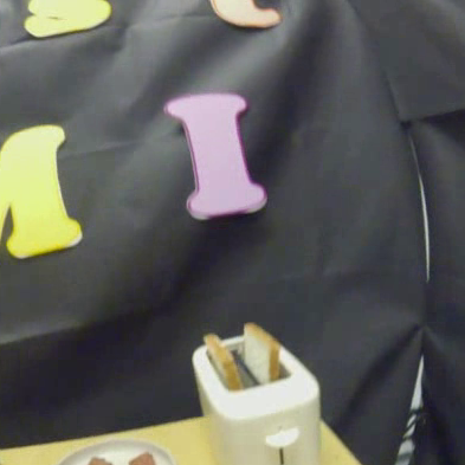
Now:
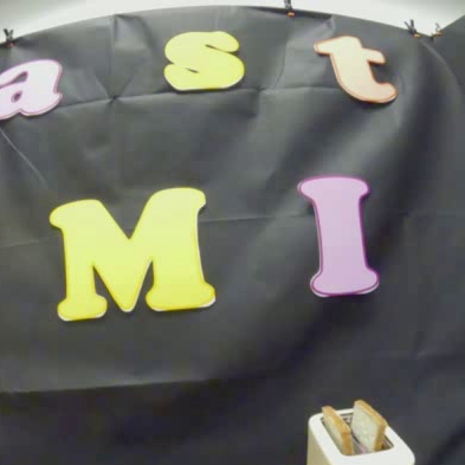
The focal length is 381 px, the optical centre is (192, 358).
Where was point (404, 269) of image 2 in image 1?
[297, 186]
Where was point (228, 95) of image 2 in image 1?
[92, 34]
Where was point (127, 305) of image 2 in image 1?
out of view
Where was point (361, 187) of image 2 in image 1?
[238, 103]
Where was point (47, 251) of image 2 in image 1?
out of view
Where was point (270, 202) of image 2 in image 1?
[135, 128]
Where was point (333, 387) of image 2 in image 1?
[228, 318]
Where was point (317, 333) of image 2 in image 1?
[203, 260]
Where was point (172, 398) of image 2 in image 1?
[48, 353]
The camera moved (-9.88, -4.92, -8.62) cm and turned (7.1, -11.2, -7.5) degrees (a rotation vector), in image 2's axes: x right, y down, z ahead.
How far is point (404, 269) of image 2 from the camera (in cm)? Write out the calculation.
Same point in image 1: (297, 186)
Lens distortion: too large to triangulate
Estimated depth ≈ 77.5 cm
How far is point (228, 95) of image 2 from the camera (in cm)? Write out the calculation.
Same point in image 1: (92, 34)
Lens distortion: too large to triangulate
Estimated depth ≈ 73.5 cm
